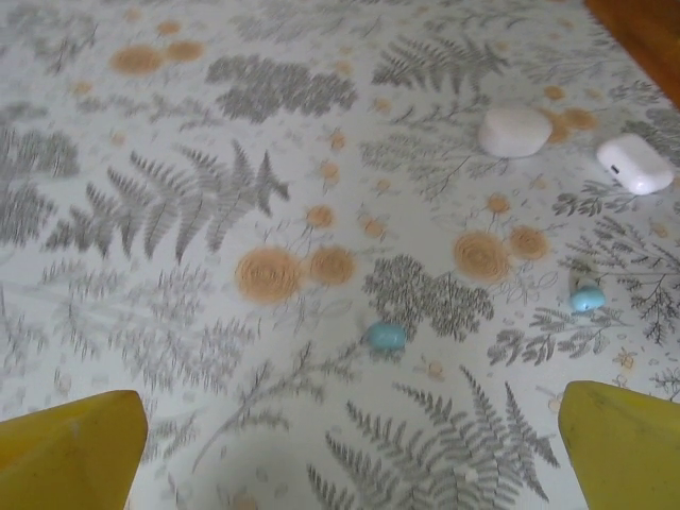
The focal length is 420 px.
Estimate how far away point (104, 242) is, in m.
0.259
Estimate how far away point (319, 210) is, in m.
0.295
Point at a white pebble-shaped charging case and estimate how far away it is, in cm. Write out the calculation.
Position in the image: (631, 159)
Edge pixels: (611, 140), (660, 188)
Span in the image = √((660 − 611)² + (188 − 140)²) = 69 px
Real span ≈ 5.5 cm
Distance from the camera = focal length × real span / span in the image = 420 × 5.5 / 69 = 33.5 cm
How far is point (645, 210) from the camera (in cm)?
33.8
